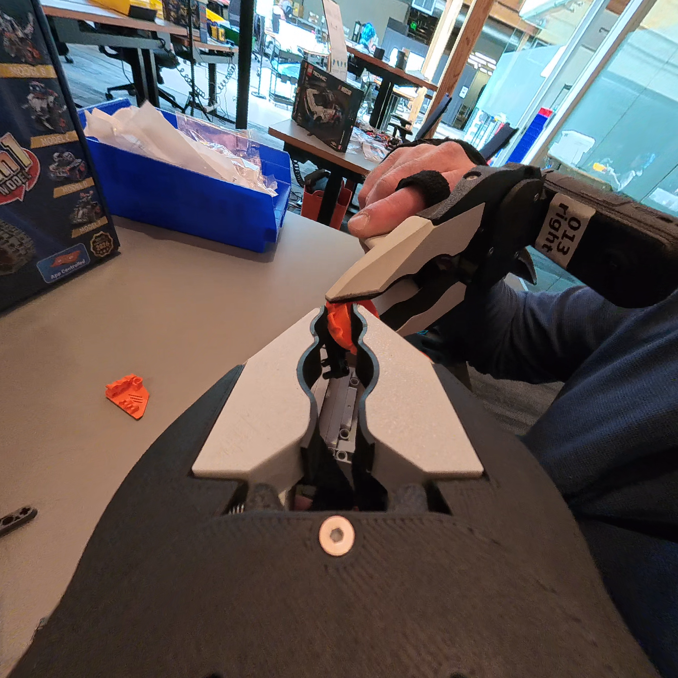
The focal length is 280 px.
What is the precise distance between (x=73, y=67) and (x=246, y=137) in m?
4.164

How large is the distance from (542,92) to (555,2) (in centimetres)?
131.0

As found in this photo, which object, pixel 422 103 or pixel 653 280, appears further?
pixel 422 103

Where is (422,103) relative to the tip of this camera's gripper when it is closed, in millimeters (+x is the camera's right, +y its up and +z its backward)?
(1143, 3200, -3740)

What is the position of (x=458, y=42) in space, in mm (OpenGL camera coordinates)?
(1161, 2879, -2763)

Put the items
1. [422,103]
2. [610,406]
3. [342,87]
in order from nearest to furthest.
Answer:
[610,406]
[342,87]
[422,103]

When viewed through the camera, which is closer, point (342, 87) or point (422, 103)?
point (342, 87)

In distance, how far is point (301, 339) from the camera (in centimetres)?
10.7

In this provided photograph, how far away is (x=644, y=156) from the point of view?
2837 millimetres

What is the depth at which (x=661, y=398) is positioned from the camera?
22.8 centimetres

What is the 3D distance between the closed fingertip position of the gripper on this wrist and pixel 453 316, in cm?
29.1

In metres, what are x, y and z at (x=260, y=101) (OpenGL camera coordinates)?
(-1.158, 3.520, -4.210)

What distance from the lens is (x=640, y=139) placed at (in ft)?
9.316

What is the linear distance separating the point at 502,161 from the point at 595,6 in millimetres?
1485

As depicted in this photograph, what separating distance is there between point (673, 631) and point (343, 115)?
175.9 cm

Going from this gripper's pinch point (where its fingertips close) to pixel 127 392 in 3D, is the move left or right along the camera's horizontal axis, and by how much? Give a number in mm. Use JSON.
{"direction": "left", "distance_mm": 194}

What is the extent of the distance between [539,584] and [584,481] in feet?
0.966

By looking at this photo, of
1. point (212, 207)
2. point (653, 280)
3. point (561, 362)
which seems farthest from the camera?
point (212, 207)

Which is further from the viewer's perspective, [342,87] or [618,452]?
[342,87]

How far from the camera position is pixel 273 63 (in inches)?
170.86

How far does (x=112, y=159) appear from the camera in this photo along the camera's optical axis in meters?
0.362

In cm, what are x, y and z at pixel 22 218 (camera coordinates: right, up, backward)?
(-29.0, 11.1, -26.0)

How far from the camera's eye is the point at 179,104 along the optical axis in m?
2.863

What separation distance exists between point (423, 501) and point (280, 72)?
19.694ft

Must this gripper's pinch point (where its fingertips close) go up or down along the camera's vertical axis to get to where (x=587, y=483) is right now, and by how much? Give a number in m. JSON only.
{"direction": "down", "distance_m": 0.143}

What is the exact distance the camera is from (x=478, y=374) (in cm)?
169.1

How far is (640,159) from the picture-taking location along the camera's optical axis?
287.0 cm
